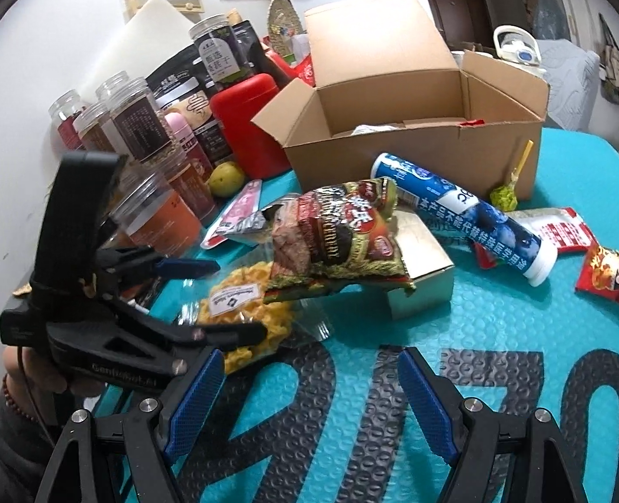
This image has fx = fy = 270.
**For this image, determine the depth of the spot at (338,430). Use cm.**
Approximately 12.5 centimetres.

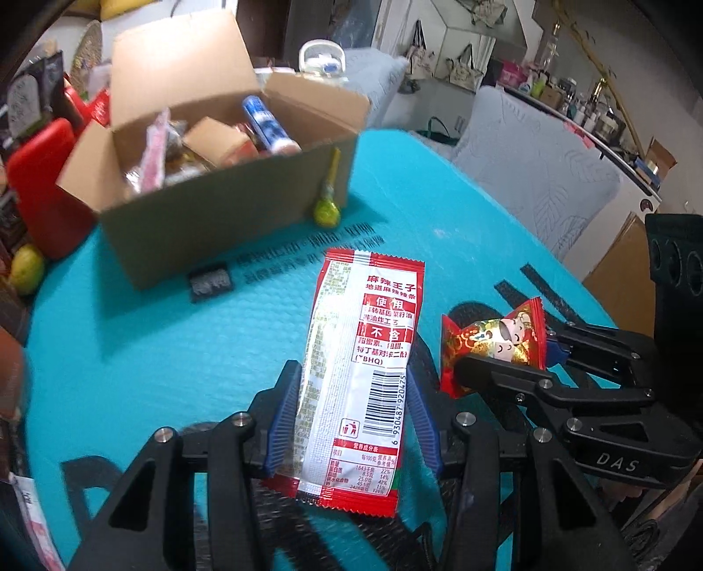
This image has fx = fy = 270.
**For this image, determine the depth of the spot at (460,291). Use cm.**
Approximately 23.7 centimetres.

